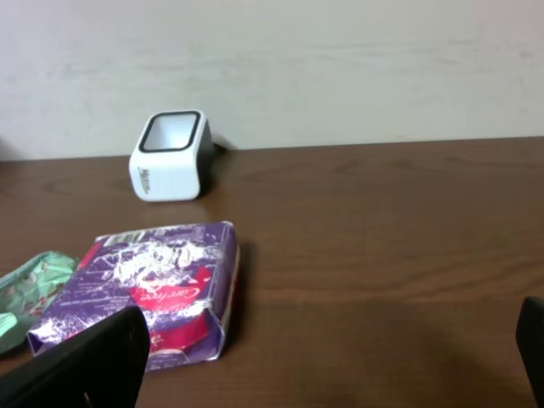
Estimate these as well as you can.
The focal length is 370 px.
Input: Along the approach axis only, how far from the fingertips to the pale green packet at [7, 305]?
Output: 15.0 cm
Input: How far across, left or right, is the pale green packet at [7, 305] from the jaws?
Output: left 24.7 cm
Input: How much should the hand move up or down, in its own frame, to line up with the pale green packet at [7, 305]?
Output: down 11.8 cm
